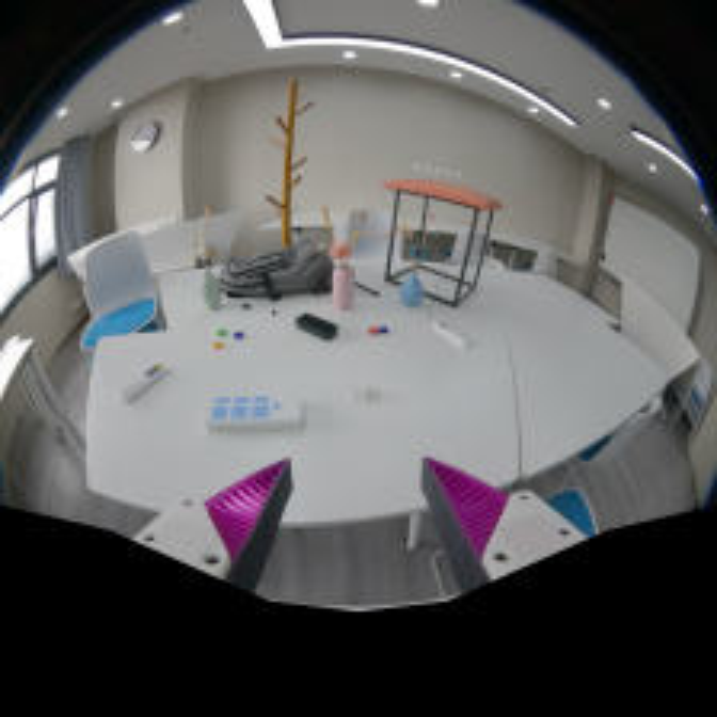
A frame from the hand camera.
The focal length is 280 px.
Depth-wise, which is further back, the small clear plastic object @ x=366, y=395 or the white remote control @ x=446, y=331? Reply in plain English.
As for the small clear plastic object @ x=366, y=395 and the white remote control @ x=446, y=331, the farther away is the white remote control.

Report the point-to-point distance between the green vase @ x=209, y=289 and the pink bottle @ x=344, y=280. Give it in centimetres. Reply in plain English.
The estimated distance from the pink bottle @ x=344, y=280 to the green vase @ x=209, y=289 is 48.8 centimeters.

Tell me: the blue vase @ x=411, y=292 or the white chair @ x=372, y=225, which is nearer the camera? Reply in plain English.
Between the blue vase @ x=411, y=292 and the white chair @ x=372, y=225, the one closer to the camera is the blue vase.

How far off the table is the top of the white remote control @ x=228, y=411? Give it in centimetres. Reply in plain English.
Measured up from the table, the highest point of the white remote control @ x=228, y=411 is at 3.3 centimeters.

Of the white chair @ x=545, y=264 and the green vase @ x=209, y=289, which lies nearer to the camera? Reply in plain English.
In the depth comparison of the white chair @ x=545, y=264 and the green vase @ x=209, y=289, the closer one is the green vase.

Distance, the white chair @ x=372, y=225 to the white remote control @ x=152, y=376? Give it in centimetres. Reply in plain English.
The straight-line distance between the white chair @ x=372, y=225 and the white remote control @ x=152, y=376 is 175.2 centimeters.

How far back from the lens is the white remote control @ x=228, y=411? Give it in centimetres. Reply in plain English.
By my estimate, the white remote control @ x=228, y=411 is 53.4 centimeters from the camera.

